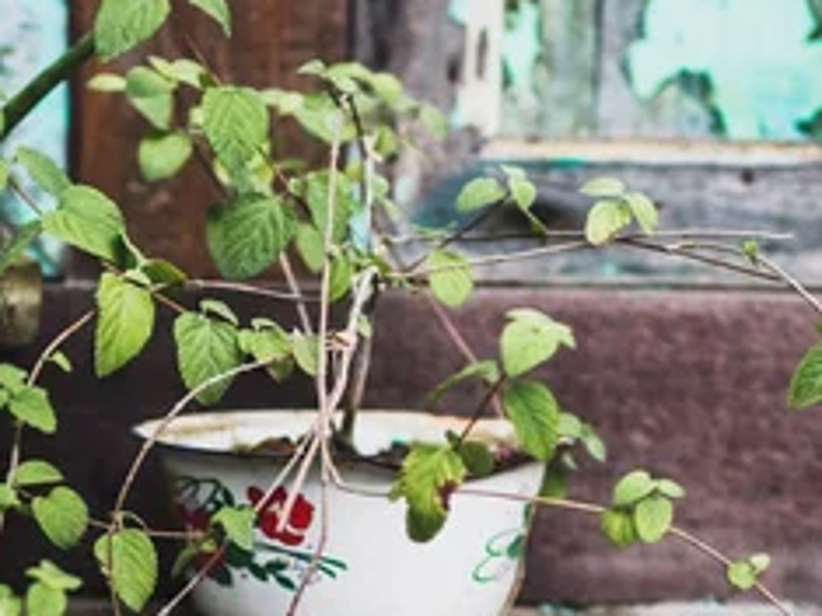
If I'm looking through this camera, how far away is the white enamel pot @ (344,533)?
123 centimetres
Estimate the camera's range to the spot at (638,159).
140 centimetres
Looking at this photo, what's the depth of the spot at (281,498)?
123 centimetres
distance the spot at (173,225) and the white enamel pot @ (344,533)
20 centimetres
